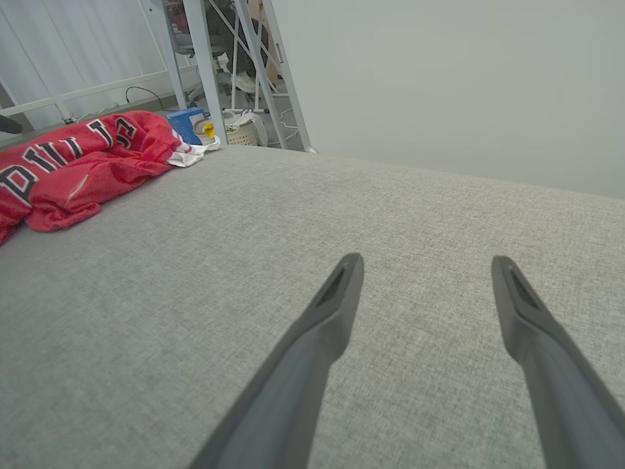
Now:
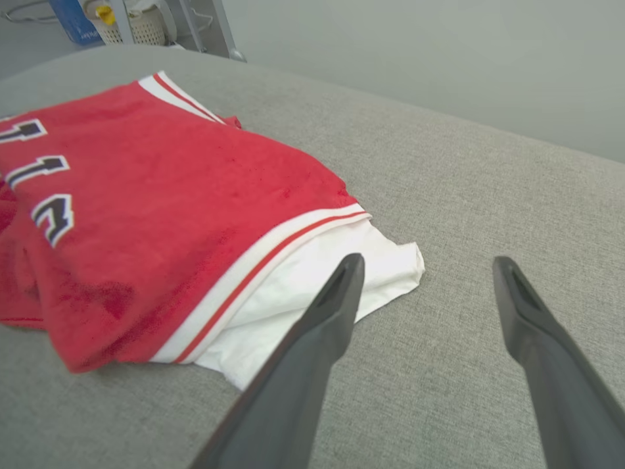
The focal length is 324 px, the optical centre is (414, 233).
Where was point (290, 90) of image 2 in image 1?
[355, 174]
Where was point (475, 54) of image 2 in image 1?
[569, 120]
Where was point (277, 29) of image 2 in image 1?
[349, 124]
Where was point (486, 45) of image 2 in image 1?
[583, 107]
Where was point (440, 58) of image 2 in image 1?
[525, 129]
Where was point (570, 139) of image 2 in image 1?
out of view
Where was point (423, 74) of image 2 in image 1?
[504, 149]
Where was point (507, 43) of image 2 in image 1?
[611, 101]
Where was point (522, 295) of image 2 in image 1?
on the gripper
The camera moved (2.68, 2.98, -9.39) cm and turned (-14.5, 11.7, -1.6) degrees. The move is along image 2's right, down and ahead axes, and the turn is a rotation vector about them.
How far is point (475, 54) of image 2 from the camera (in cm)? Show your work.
In image 1: (569, 120)
Lens distortion: small
With the camera's turn undone = (569, 120) rotated by (14.5, -11.7, 1.6) degrees = (512, 34)
Parallax in x = 512 - 475 = 37 px
Pixels from centre = 512 - 414 = 98 px
Depth = (focal length * move right - pixels from centre * move ahead) / parallax = (324 * 2.68 - 98 * (-9.39)) / 37 = (868.32 - (-920.22)) / 37 = 1788.54 / 37 = 48.3 cm
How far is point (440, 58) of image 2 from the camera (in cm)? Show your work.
In image 1: (525, 129)
Lens distortion: small
With the camera's turn undone = (525, 129) rotated by (14.5, -11.7, 1.6) degrees = (468, 39)
Parallax in x = 468 - 440 = 28 px
Pixels from centre = 468 - 414 = 54 px
Depth = (focal length * move right - pixels from centre * move ahead) / parallax = (324 * 2.68 - 54 * (-9.39)) / 28 = (868.32 - (-507.06)) / 28 = 1375.38 / 28 = 49.1 cm
